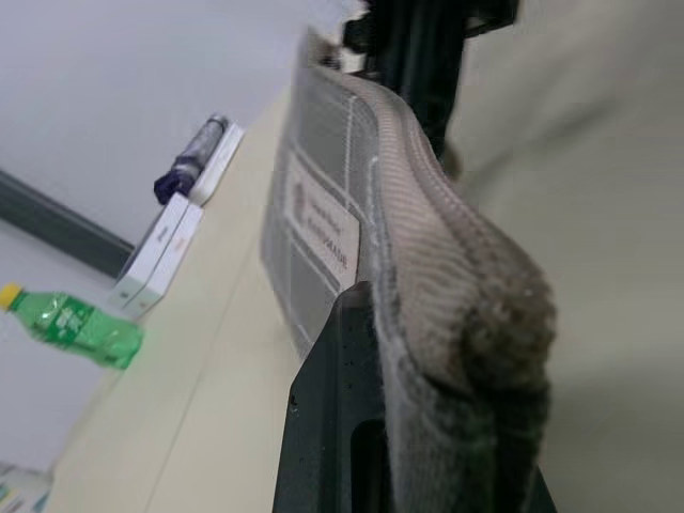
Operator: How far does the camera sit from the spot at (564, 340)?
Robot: 4.1in
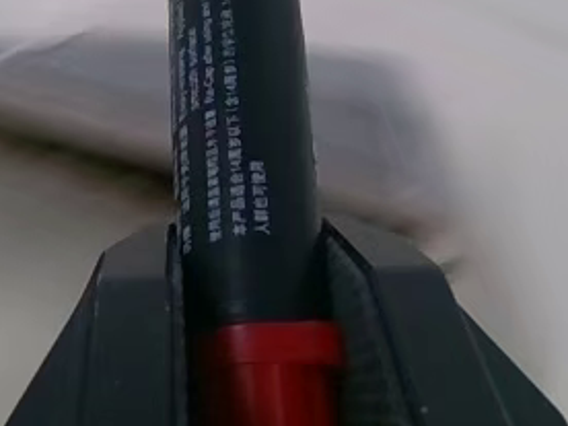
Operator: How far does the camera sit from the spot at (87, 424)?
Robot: 2.4in
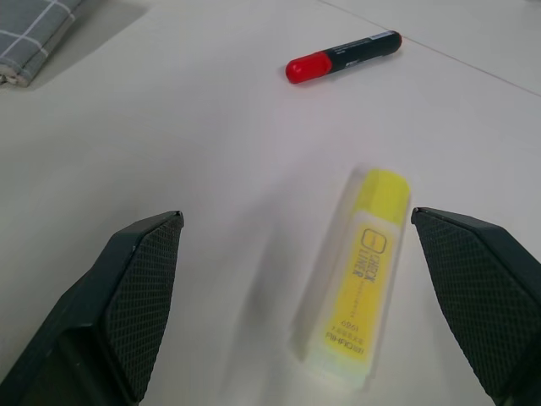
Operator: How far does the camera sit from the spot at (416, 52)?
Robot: 11.6in
